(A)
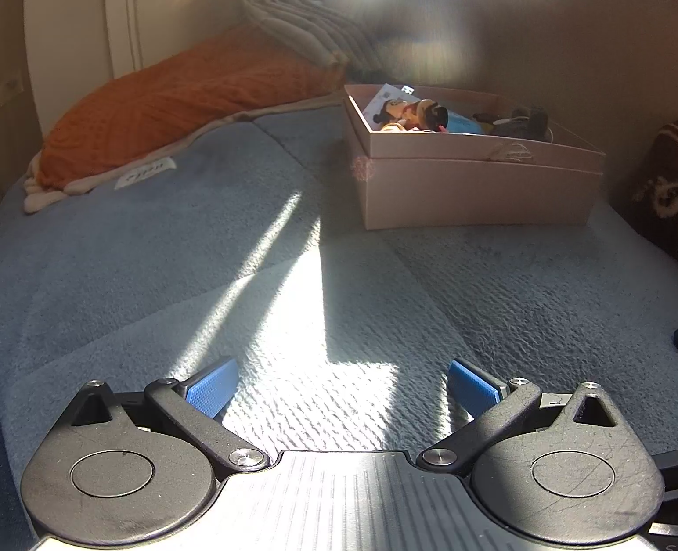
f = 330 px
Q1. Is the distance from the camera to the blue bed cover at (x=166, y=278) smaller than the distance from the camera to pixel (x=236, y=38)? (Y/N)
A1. Y

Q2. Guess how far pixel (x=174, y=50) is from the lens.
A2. Around 58.5 cm

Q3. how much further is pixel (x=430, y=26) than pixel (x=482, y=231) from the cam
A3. Around 25.8 cm

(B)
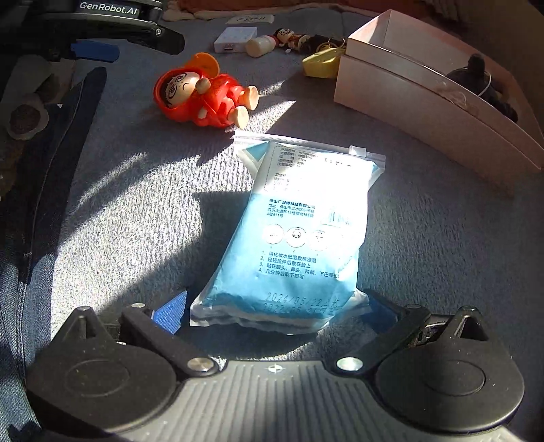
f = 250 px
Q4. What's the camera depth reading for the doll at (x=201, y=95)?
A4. Around 17.3 cm

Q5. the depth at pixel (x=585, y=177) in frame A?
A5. Around 19.1 cm

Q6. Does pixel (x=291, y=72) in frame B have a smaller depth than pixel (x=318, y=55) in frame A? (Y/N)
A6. Y

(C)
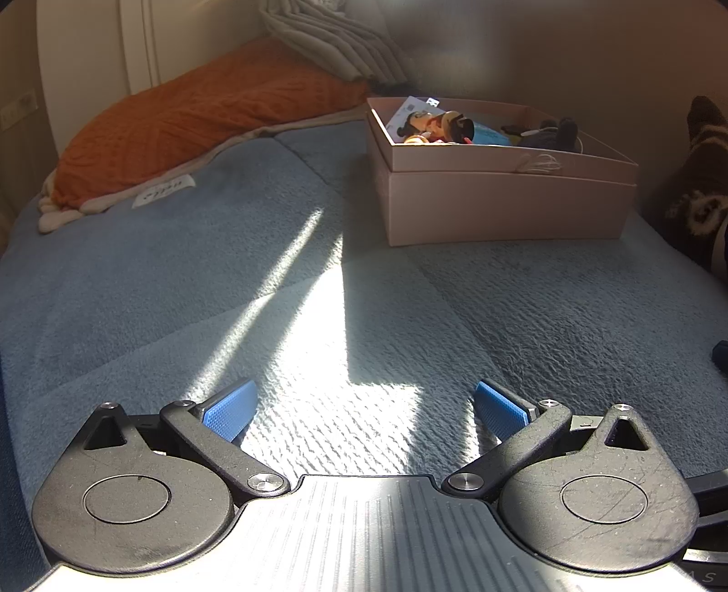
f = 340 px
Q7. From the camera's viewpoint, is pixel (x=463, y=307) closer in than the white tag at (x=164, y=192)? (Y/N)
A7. Y

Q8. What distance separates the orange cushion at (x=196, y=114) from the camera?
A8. Around 42.6 cm

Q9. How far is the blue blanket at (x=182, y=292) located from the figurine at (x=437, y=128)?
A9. Around 22.2 cm

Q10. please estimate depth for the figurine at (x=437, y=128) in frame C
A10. Around 23.8 cm

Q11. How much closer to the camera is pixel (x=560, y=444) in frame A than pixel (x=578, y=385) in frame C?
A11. 7.8 cm

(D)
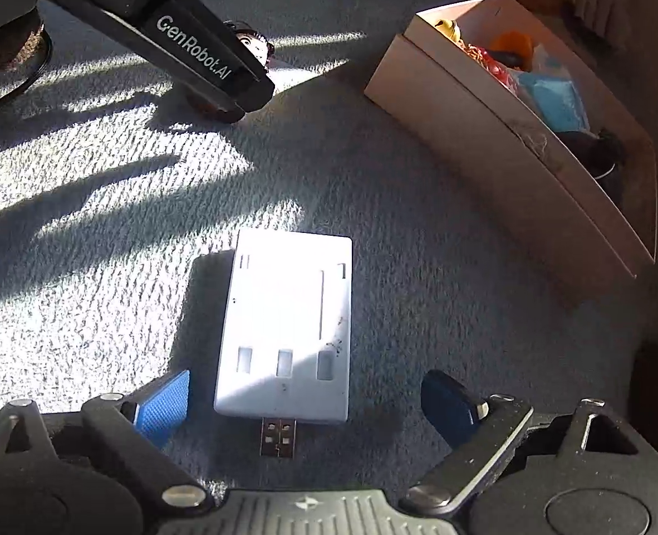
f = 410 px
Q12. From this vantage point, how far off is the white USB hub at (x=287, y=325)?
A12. Around 13.1 cm

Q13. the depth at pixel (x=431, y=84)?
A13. Around 21.9 cm

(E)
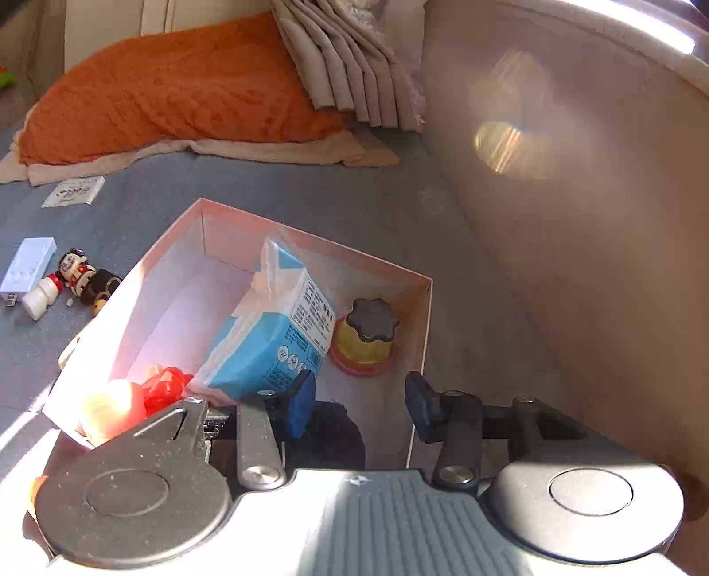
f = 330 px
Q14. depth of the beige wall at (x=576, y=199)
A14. Around 25.2 cm

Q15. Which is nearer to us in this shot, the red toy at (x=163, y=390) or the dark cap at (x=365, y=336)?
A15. The red toy

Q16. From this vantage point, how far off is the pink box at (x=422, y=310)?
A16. Around 23.9 cm

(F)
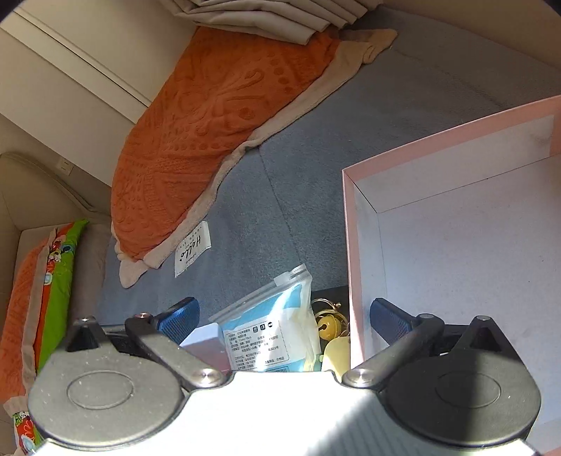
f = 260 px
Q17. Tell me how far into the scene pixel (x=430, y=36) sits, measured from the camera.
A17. Around 23.1 cm

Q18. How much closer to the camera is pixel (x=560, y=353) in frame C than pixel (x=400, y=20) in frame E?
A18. 27.2 cm

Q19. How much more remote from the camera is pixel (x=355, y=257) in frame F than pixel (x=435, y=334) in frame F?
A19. Around 6.0 cm

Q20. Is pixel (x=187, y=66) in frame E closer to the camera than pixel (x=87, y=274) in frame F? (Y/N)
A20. Y

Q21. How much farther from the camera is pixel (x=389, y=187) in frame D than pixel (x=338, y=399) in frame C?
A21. 8.1 cm

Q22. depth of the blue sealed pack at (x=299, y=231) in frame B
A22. Around 11.9 cm

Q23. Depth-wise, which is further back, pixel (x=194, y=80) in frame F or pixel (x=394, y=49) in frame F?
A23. Pixel (x=194, y=80) in frame F

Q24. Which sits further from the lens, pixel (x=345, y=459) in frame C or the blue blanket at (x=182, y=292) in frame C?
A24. The blue blanket at (x=182, y=292) in frame C

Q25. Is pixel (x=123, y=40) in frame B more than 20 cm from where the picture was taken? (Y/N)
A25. Y

